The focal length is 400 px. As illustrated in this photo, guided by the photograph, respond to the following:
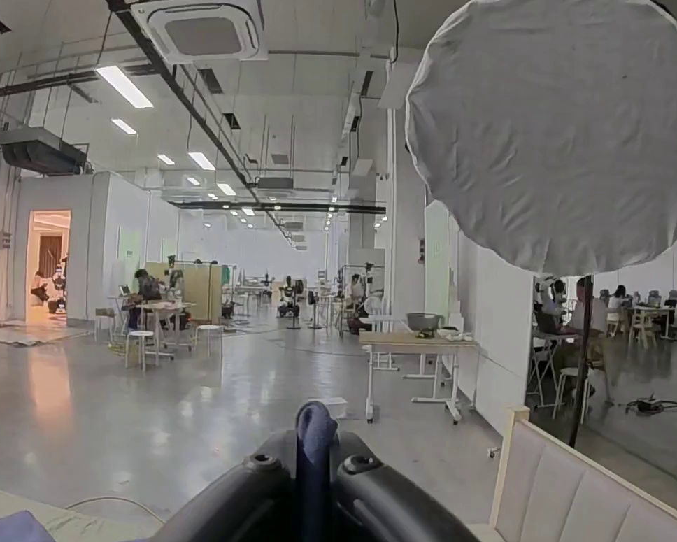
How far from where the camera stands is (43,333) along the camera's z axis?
5462 millimetres

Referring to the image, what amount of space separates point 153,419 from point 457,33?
3.388 metres

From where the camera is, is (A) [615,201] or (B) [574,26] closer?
(B) [574,26]

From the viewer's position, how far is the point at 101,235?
20.948 feet

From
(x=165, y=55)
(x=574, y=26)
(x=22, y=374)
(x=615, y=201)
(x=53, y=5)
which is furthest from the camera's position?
(x=53, y=5)

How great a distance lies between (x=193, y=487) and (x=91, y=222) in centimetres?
616.1

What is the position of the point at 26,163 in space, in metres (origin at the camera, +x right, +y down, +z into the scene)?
(-5.665, -1.967, 5.594)

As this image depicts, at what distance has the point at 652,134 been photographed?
69.2 cm

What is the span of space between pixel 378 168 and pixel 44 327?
709.6cm

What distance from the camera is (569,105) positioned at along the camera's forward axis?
0.767 m

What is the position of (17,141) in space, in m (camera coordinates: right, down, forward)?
(-5.414, -2.207, 5.017)

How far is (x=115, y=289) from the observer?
6.605m

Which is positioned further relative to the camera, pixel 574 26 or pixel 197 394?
pixel 197 394

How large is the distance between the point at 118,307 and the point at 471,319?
18.820 ft

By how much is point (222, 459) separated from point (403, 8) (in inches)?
234.66

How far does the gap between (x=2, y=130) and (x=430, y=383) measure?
8.152m

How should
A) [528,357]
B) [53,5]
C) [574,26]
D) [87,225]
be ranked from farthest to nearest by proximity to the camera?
[87,225] > [53,5] > [528,357] > [574,26]

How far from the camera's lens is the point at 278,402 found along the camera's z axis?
378.5 cm

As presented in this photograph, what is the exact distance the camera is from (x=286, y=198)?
7.932m

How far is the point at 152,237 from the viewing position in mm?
7290

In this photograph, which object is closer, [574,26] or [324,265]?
[574,26]

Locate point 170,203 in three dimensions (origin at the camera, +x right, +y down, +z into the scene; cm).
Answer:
(-336.9, -135.9, 746.4)

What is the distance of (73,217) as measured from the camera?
6.355 metres
